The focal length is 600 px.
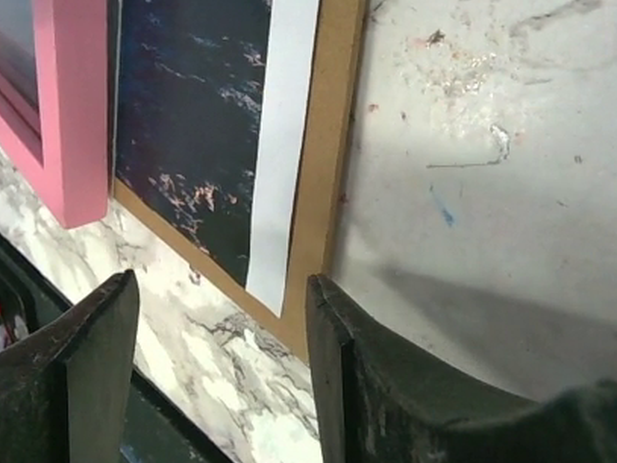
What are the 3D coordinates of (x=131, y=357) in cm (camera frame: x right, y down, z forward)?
(-4.1, 2.9, 13.5)

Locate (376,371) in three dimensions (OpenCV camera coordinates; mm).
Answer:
(9, 20, 86)

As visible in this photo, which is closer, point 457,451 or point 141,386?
point 457,451

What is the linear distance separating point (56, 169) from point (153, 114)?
0.060m

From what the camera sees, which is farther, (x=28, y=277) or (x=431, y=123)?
(x=28, y=277)

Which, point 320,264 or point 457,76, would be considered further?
point 320,264

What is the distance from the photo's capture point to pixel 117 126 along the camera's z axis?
0.234 m

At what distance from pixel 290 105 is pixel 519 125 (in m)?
0.062

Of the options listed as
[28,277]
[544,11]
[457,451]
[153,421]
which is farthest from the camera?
[28,277]

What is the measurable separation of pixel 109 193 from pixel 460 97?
7.50 inches

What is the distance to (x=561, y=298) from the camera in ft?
0.402

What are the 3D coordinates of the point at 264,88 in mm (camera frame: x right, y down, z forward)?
(-12, -39, 163)

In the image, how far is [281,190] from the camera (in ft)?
0.562

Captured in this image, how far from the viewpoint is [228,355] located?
0.763 ft

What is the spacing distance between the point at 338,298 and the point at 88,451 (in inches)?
2.17

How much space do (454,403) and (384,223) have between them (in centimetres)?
8.2

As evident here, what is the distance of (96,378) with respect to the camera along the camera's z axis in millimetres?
106

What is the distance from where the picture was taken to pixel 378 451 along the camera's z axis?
70 mm

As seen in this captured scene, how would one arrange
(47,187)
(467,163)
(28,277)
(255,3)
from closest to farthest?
(467,163)
(255,3)
(47,187)
(28,277)

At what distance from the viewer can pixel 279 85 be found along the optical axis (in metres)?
0.158

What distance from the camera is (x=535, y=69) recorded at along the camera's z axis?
0.112 meters

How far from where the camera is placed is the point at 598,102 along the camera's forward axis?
4.17 inches

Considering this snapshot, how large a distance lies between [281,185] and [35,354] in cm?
9.4
